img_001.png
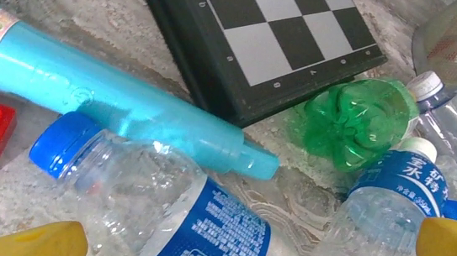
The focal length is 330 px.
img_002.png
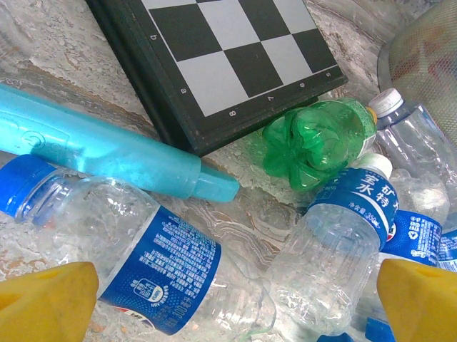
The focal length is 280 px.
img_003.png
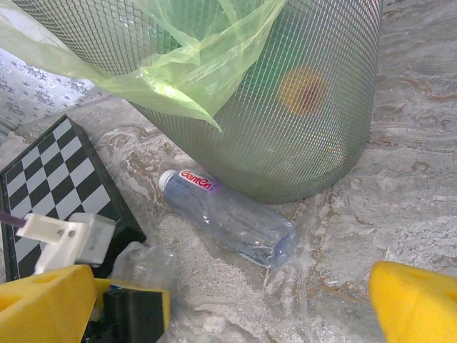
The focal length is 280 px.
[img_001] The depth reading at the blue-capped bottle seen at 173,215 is 141 millimeters.
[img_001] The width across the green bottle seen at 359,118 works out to 57 millimeters.
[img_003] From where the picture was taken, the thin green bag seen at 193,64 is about 133 millimeters away.
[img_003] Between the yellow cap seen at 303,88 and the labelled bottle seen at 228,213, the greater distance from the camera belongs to the labelled bottle.
